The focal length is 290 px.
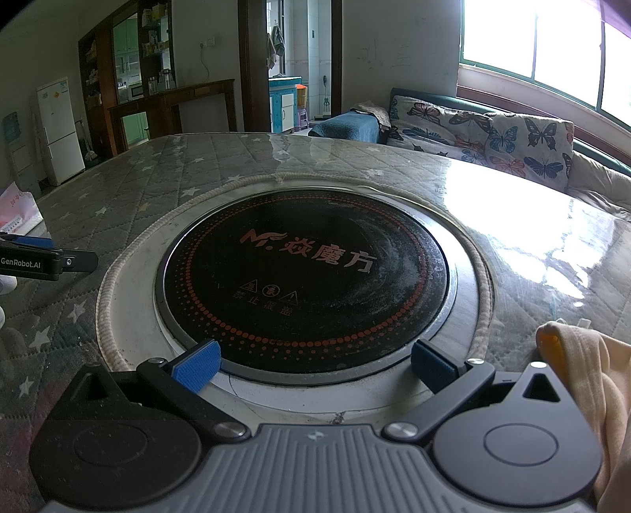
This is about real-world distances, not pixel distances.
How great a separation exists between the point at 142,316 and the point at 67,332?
6.7 centimetres

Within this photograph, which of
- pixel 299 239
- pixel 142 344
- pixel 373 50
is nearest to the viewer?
pixel 142 344

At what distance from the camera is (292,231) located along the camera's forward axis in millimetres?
247

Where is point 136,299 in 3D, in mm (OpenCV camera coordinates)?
(-130, 18, 183)

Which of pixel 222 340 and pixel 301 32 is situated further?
pixel 301 32

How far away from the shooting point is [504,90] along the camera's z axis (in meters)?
1.58

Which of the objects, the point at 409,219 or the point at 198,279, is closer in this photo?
the point at 198,279

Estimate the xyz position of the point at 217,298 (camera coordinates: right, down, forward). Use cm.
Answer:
(-6.4, 1.6, 18.5)

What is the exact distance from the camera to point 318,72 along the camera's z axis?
11.599 feet

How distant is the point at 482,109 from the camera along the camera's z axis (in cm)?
131.1

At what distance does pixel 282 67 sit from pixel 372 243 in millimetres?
4067

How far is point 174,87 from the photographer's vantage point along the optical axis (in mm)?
1967

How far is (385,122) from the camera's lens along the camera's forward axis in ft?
4.64

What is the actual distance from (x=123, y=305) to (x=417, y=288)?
0.681 feet

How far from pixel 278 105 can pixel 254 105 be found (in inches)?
30.52

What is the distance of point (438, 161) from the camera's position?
40.8 cm

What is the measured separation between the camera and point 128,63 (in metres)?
2.85

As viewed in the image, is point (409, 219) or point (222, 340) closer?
point (222, 340)

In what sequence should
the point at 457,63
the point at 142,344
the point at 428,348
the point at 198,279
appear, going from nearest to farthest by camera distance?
the point at 428,348, the point at 142,344, the point at 198,279, the point at 457,63

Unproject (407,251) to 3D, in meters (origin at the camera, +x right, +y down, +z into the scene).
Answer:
(0.073, -0.018, 0.223)

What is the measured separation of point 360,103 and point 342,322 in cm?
194.5

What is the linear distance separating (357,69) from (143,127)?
326.5cm

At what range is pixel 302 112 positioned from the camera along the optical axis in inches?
129.99
